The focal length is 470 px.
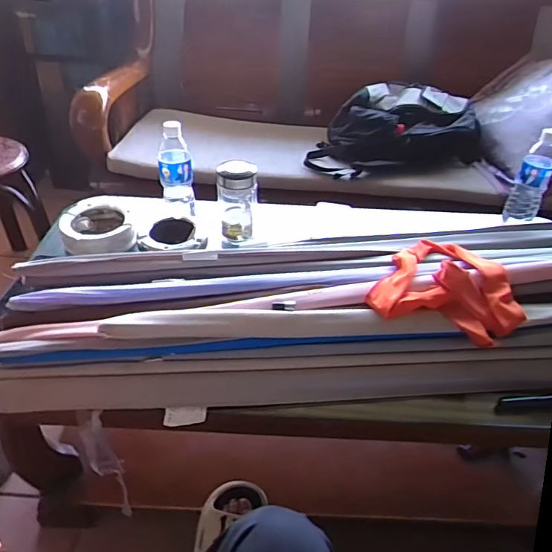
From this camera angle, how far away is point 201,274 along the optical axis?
77.9 centimetres

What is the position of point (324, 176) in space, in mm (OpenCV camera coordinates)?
(142, -290, 1372)

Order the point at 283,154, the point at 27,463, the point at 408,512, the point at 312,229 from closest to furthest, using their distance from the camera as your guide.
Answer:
the point at 27,463 → the point at 408,512 → the point at 283,154 → the point at 312,229

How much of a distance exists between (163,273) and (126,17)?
1377 millimetres

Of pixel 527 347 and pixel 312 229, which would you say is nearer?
pixel 527 347

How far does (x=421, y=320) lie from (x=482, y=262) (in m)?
0.182

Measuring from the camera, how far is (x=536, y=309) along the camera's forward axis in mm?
748

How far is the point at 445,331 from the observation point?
2.318 feet

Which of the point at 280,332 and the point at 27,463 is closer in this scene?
the point at 280,332

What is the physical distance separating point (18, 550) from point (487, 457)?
93.1 cm

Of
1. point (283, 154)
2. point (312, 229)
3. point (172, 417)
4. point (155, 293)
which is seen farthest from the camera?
point (312, 229)

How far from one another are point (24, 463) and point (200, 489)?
360mm

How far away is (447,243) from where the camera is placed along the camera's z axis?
89.1cm

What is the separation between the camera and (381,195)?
1.455 metres

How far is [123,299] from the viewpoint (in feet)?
2.337

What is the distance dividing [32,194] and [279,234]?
33.31 inches

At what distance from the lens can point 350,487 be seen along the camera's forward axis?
0.974 m

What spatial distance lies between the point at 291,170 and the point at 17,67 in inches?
44.40

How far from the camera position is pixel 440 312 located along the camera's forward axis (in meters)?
0.703

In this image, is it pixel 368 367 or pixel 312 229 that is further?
pixel 312 229

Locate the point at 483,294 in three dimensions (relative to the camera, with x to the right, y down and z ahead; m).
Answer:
(0.321, 0.028, 0.729)

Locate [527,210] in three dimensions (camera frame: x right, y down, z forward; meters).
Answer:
(0.575, -0.151, 1.076)

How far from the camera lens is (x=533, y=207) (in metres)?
1.052
